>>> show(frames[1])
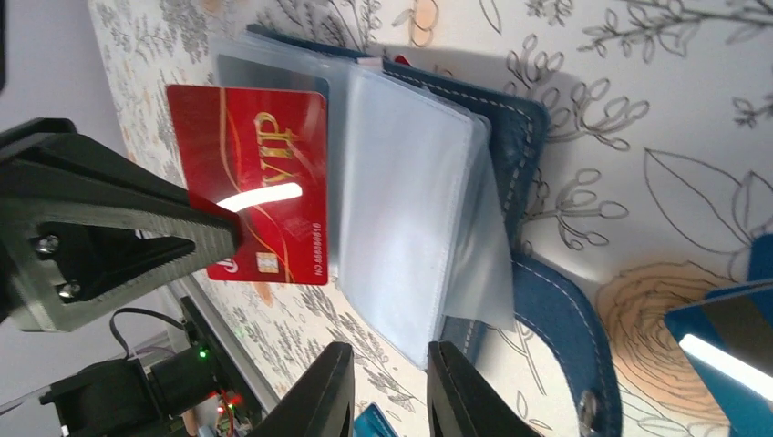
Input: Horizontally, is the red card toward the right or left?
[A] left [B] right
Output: A
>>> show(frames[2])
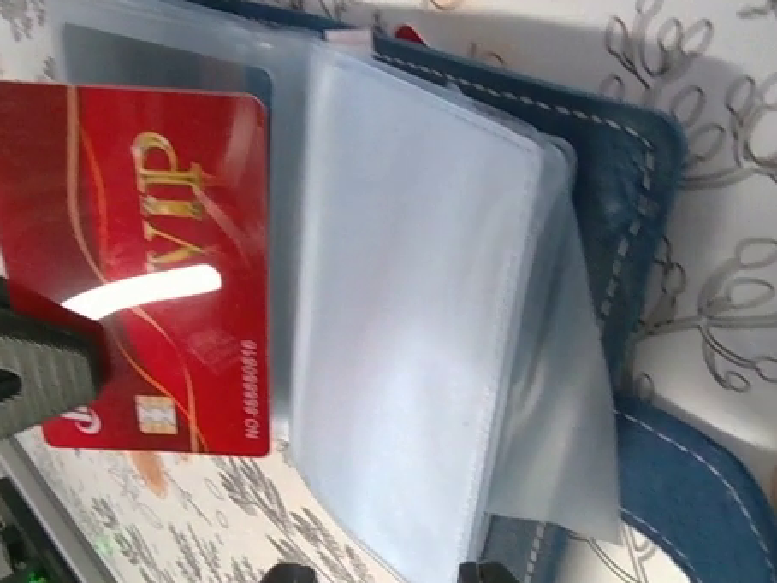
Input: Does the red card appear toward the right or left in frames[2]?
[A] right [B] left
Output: B
